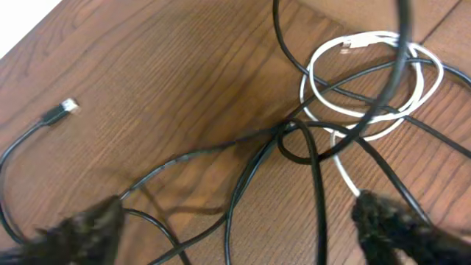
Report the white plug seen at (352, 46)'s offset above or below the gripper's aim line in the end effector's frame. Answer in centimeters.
The up/down move of the end effector in its own frame that lines it up with the white plug seen at (352, 46) is 5.0 cm up.
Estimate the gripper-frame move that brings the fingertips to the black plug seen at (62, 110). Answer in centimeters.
In the end effector's own frame, reaching the black plug seen at (62, 110) takes a move of 20.3 cm left, 2.3 cm down and 19.2 cm forward.
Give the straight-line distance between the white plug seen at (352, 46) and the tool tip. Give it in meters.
About 0.226 m straight-line.
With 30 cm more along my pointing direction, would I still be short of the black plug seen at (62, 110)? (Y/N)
N.
